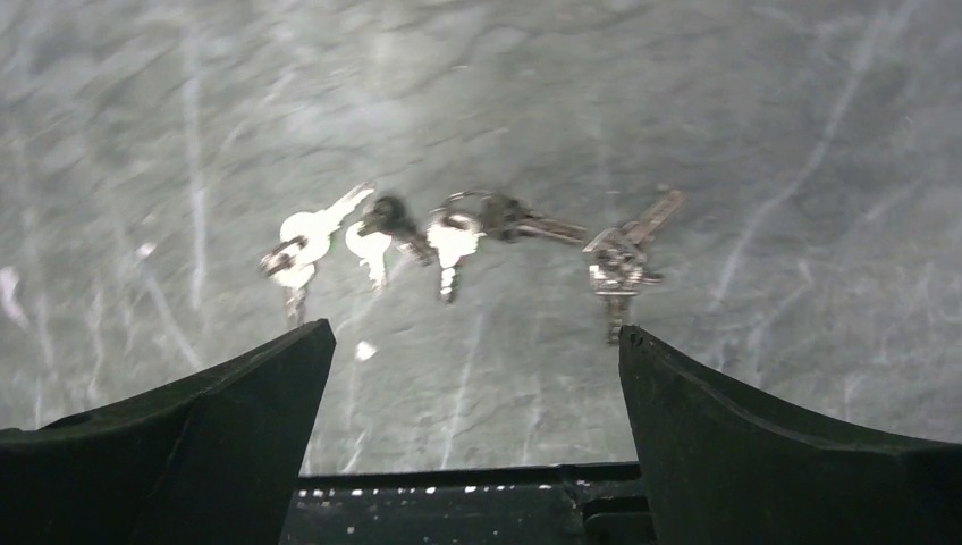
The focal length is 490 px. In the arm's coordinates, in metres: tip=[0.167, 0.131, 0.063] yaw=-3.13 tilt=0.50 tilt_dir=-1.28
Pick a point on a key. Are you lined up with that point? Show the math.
Key: at (369, 246)
Going straight down, the gripper lands at: (497, 263)
Gap right in the image ≈ -0.054 m
Gap up in the image ≈ 0.006 m
Image right, in the arm's axes = (cos(yaw), sin(yaw)) = (cos(-3.13), sin(-3.13)) = (-1.000, -0.012)
Image up, in the arm's axes = (-sin(yaw), cos(yaw)) = (0.012, -1.000)
Move = gap right · image right + gap up · image up = -0.054 · (-1.000, -0.012) + 0.006 · (0.012, -1.000) = (0.054, -0.005) m
Goal = tip + move = (0.167, 0.131) + (0.054, -0.005) = (0.221, 0.126) m
Length of the move = √(0.054² + (-0.005)²) = 0.054 m
Lined up (within 0.02 m)? 0.054 ≥ 0.02, so no
